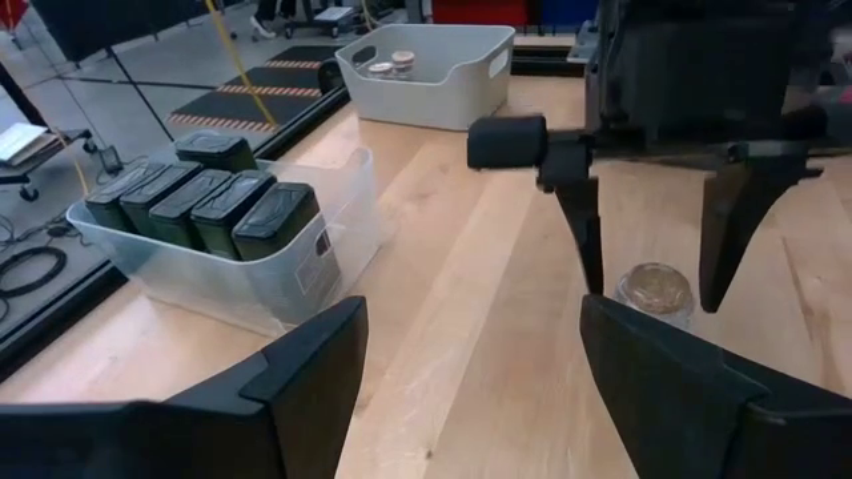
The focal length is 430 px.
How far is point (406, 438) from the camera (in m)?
0.234
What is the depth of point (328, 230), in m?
0.288
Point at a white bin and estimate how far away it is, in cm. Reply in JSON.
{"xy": [454, 92], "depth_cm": 45.8}
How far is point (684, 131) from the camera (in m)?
0.179
